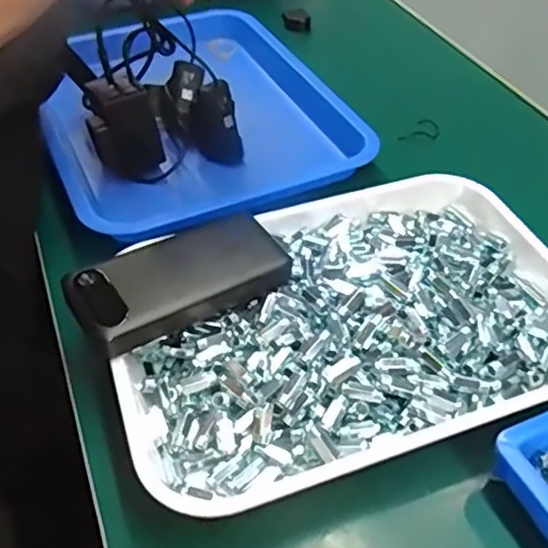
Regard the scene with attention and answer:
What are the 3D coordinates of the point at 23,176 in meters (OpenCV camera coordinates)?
(-0.278, -0.108, 0.691)

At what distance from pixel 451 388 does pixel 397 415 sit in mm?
42

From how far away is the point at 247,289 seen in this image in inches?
17.83

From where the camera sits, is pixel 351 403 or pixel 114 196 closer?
pixel 351 403

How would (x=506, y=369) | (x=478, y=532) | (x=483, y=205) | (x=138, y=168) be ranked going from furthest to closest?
1. (x=138, y=168)
2. (x=483, y=205)
3. (x=506, y=369)
4. (x=478, y=532)

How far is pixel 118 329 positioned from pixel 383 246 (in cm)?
22.6

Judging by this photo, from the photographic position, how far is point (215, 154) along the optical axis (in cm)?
63.3

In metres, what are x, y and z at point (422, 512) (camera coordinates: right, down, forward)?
(0.096, 0.154, 0.394)

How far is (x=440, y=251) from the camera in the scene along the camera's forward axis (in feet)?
1.608

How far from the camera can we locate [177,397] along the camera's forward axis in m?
0.418

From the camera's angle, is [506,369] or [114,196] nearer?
[506,369]

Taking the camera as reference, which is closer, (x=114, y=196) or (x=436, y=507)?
(x=436, y=507)

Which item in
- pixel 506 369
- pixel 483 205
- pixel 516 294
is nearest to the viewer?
pixel 506 369

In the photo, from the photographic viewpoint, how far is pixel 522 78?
2.354 ft

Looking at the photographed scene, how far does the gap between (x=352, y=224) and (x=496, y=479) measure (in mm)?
236

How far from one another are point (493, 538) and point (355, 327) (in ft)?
0.525

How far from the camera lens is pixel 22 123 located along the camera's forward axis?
64.6 centimetres

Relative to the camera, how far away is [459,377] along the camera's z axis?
419 millimetres

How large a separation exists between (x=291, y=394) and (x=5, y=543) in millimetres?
711

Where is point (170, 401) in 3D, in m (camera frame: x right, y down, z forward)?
(-0.070, 0.086, 0.418)

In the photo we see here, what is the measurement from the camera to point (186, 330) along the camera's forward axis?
45.2cm

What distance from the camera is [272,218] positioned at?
1.701 ft

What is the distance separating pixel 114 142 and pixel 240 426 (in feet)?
1.038
